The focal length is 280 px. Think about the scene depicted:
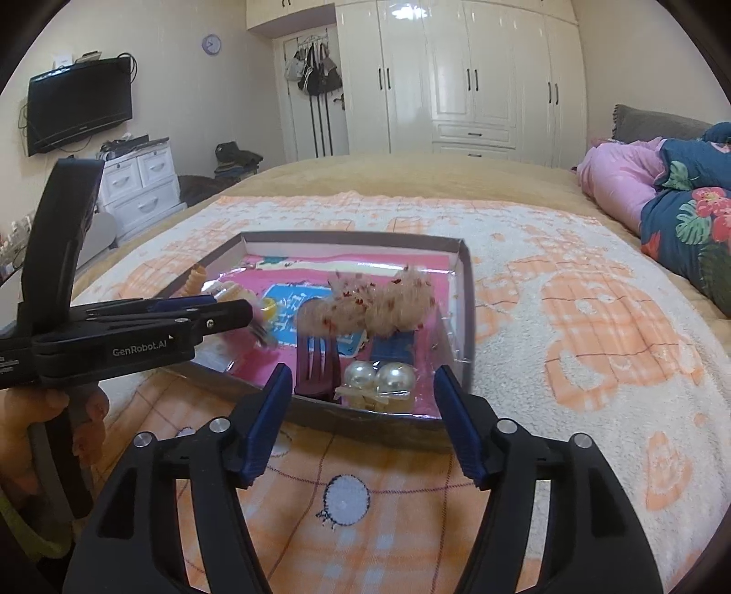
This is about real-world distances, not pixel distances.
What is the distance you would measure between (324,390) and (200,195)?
1784 millimetres

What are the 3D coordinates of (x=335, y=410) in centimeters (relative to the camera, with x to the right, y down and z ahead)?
(-1.4, 5.6, 13.6)

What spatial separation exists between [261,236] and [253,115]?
2899mm

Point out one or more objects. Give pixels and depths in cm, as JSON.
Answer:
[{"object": "dark maroon comb clip", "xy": [315, 365], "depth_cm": 19.6}, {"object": "fluffy beige bow", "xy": [379, 306], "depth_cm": 17.3}]

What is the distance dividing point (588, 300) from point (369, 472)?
11.15 inches

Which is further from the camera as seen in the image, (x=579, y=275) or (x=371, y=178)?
(x=371, y=178)

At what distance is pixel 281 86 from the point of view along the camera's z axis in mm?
2553

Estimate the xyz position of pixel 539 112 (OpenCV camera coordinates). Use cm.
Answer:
(161.0, -171.0, 173.9)

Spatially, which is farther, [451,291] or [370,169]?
[370,169]

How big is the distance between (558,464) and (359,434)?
0.11 metres

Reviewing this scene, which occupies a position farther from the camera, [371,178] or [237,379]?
[371,178]

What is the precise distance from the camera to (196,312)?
5.31 inches

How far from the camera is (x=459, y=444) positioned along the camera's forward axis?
0.264 feet

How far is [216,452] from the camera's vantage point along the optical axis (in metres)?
0.06

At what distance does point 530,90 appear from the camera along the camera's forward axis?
5.386 ft

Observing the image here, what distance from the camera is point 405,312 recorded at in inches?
6.83

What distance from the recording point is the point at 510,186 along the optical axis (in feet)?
2.38

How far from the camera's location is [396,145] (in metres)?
2.33
